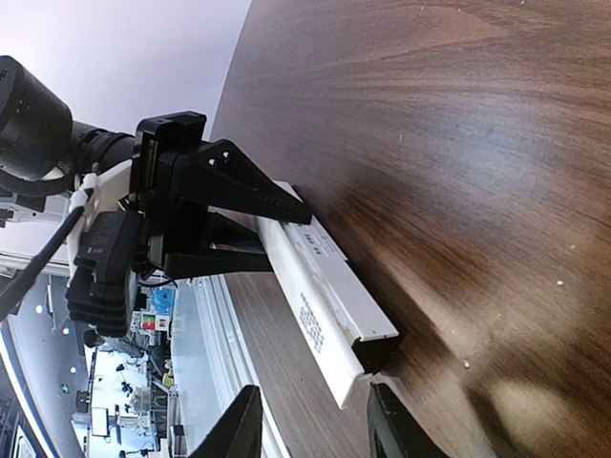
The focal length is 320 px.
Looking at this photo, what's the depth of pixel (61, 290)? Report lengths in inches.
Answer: 30.0 inches, roughly.
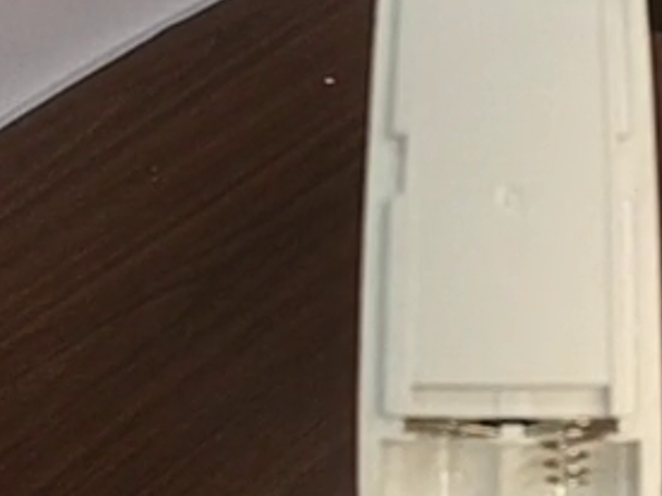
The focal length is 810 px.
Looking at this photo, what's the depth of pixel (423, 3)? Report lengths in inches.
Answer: 3.2 inches, roughly.
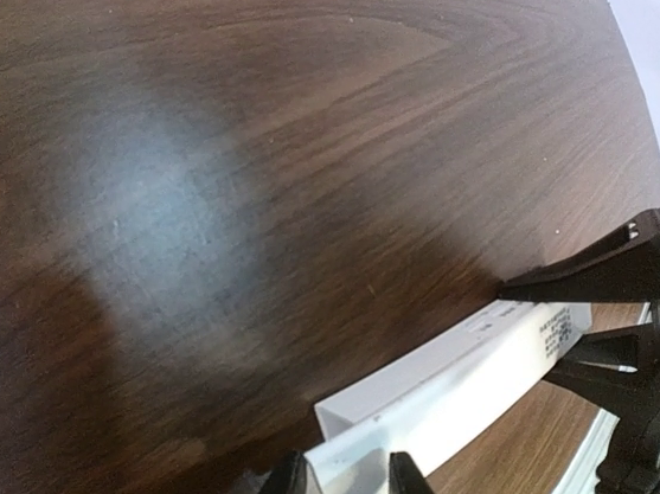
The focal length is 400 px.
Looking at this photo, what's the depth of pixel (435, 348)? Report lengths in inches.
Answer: 5.2 inches, roughly.
